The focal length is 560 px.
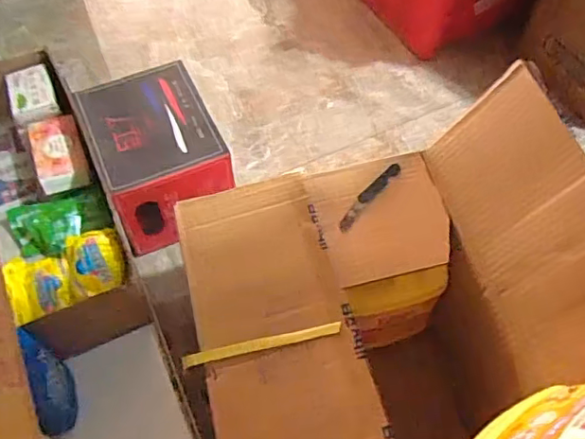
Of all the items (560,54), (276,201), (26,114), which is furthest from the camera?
(560,54)

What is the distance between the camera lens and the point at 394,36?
44.05 inches

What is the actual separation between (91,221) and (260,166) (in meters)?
0.352

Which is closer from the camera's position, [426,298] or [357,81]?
[426,298]

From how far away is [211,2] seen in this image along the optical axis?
1179mm

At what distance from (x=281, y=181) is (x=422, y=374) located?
1.081ft

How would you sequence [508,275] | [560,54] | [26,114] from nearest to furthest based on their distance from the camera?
1. [508,275]
2. [26,114]
3. [560,54]

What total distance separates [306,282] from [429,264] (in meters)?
0.138

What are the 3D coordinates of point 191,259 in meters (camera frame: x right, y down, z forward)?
(-0.109, 0.043, 0.602)

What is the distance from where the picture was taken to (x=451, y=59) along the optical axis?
3.559ft

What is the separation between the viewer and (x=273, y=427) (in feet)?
1.690

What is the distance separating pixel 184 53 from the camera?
3.573 feet

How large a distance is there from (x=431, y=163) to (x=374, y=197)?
0.080m

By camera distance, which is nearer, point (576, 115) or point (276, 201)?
point (276, 201)

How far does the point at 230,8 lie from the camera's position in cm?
117.5

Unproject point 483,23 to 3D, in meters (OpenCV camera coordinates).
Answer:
(0.361, -0.371, 1.057)

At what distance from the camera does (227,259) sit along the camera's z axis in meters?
0.603

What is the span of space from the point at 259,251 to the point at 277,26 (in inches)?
27.36

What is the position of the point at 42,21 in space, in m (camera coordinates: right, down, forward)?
(-0.495, -0.392, 1.105)

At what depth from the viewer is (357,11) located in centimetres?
115.4

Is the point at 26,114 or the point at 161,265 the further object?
the point at 161,265

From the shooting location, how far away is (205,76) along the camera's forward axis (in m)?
1.065

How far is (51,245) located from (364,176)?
15.48 inches
